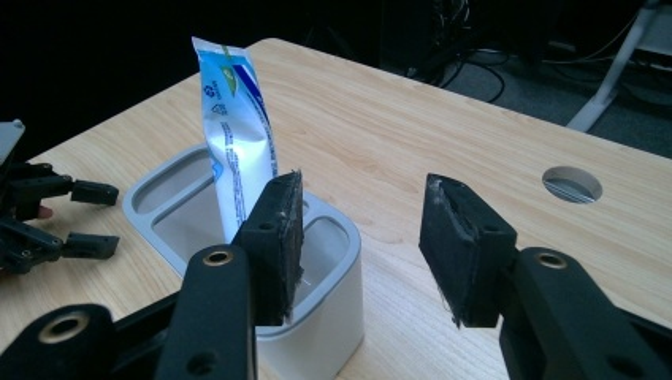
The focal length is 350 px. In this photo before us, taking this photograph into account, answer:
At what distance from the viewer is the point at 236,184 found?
19.3cm

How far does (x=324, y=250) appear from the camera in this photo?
196 mm

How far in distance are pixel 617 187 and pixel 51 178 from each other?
532 millimetres

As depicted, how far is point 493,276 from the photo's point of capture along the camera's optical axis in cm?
7.5

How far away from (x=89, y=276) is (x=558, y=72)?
190.6cm

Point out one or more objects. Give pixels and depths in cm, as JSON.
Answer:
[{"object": "packet", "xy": [233, 143], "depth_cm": 18.8}]

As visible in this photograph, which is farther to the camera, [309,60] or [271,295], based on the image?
[309,60]

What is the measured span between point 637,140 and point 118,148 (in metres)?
1.619

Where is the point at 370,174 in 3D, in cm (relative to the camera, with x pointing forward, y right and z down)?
(36.1, 3.6, -1.5)

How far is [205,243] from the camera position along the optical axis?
23.0 cm

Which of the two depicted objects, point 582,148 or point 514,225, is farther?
point 582,148

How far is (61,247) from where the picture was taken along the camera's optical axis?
28.2 centimetres

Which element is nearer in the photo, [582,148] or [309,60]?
[582,148]

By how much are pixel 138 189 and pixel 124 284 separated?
0.135 metres

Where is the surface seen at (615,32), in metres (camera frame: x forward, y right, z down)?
(1.487, 1.218, -0.684)

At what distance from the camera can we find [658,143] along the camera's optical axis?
1.237 meters

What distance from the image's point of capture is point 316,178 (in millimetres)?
366

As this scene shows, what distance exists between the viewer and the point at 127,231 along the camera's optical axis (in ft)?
1.124
